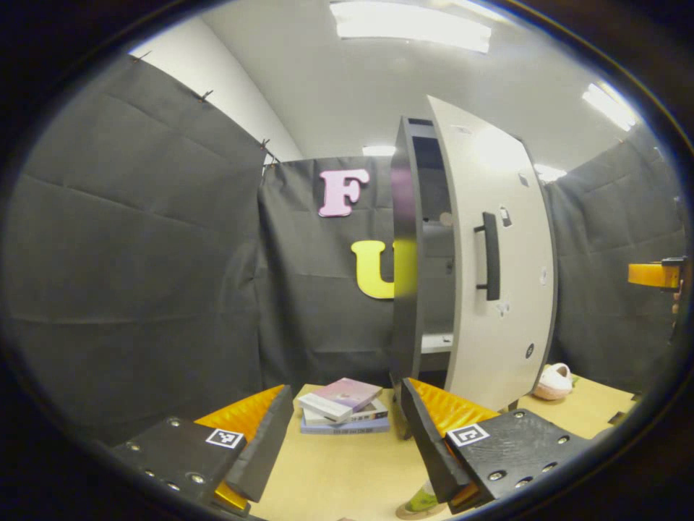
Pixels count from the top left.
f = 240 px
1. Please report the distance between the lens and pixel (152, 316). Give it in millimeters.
497 millimeters, roughly.
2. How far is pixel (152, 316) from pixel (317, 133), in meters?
They're about 2.956 meters apart.
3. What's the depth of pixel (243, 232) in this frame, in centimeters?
104.5 centimeters.
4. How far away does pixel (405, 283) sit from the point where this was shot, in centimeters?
About 57.7 centimeters from the camera.
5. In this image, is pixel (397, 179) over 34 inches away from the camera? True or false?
false
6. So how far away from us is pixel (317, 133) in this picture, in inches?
Depth: 101.8 inches.
